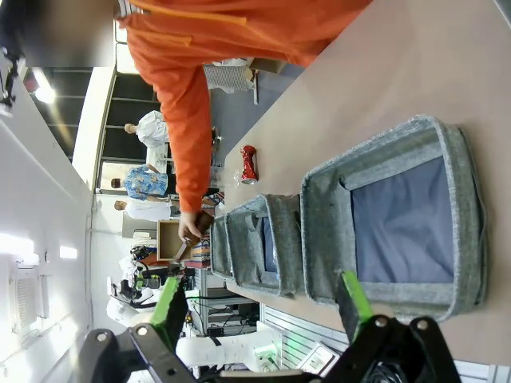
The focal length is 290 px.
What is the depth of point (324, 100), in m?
0.581
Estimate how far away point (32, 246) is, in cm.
260.0
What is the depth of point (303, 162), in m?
0.662
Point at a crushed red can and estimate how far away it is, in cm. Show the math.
Position in the image: (249, 177)
Edges: (248, 145), (249, 183)
Size in the image = sqrt((249 - 248)^2 + (183 - 145)^2) = 38 px
Actual size: about 12.6 cm
Depth = focal length * actual size / size in the image = 290 * 12.6 / 38 = 96.2 cm
